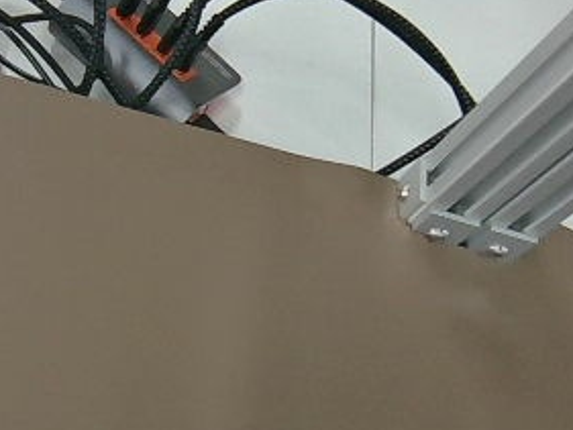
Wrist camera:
Point <21, 159> appears at a camera distance of 39.3 centimetres.
Point <317, 139> appears at a camera distance of 56.5 centimetres.
Point <190, 249> appears at a camera distance of 40.5 centimetres.
Point <153, 86> appears at a camera distance of 46.2 centimetres.
Point <408, 367> appears at a camera distance of 42.3 centimetres.
